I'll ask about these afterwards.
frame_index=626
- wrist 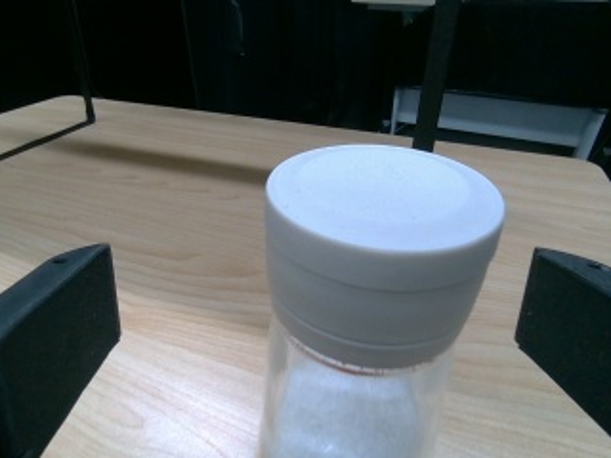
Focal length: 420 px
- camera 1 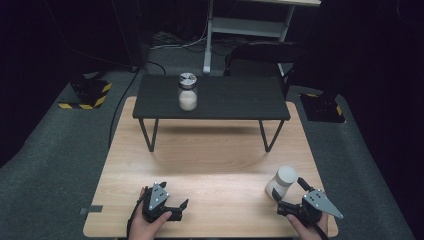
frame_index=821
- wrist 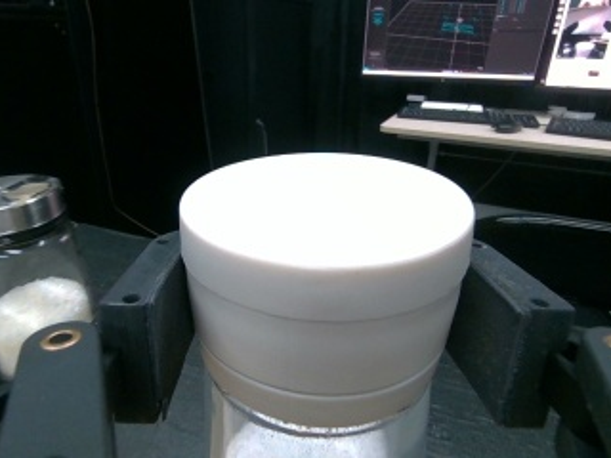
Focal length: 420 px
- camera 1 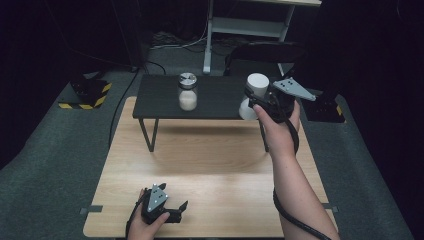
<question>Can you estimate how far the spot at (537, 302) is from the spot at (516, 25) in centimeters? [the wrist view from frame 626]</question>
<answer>75.9 centimetres</answer>
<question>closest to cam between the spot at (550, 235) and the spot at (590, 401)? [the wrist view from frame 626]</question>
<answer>The spot at (590, 401)</answer>
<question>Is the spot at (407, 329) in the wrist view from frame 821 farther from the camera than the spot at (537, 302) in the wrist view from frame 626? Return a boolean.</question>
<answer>False</answer>
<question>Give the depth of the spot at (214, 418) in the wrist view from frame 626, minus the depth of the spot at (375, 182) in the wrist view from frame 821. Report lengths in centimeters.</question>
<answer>12.0 centimetres</answer>
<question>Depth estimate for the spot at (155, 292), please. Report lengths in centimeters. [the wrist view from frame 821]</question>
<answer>6.5 centimetres</answer>
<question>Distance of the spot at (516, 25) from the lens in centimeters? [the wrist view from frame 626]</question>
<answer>70.0 centimetres</answer>
